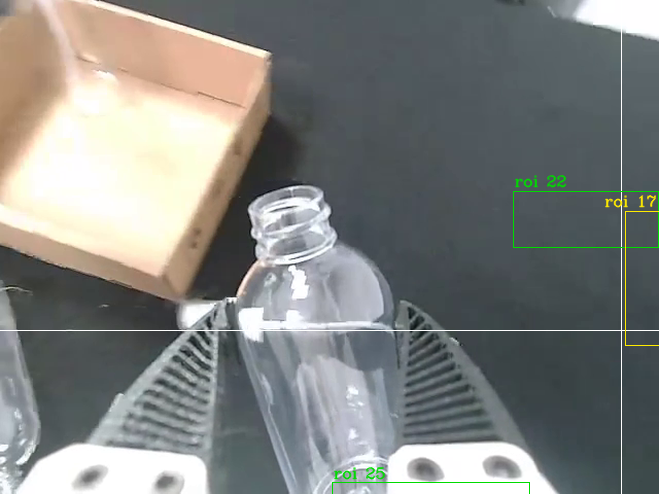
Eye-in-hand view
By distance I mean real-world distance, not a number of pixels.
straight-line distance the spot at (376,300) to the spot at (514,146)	254 mm
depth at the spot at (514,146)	327 mm
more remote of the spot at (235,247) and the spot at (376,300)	The spot at (235,247)
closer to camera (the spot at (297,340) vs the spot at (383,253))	The spot at (297,340)
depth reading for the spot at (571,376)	267 mm
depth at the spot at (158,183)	290 mm
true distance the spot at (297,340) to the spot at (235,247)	175 mm
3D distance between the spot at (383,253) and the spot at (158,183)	146 mm
